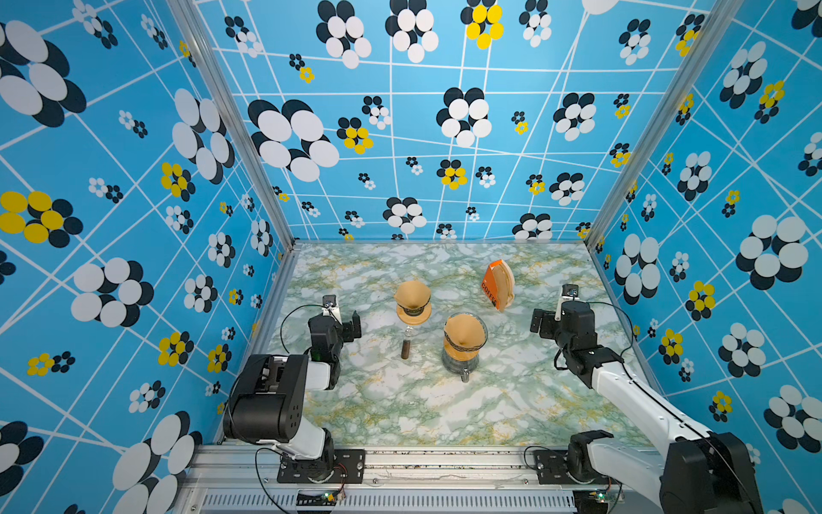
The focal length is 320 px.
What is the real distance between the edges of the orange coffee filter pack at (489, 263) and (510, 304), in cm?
14.6
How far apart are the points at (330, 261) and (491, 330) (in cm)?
62.6
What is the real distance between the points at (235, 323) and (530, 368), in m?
0.876
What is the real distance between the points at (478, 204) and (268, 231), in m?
0.761
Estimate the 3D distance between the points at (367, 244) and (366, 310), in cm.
30.3
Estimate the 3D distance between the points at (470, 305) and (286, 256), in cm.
74.8
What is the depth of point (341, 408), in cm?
84.3
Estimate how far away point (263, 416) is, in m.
0.449
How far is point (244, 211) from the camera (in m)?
0.984
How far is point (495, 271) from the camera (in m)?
1.040
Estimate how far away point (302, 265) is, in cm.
115.7
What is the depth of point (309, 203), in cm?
113.8
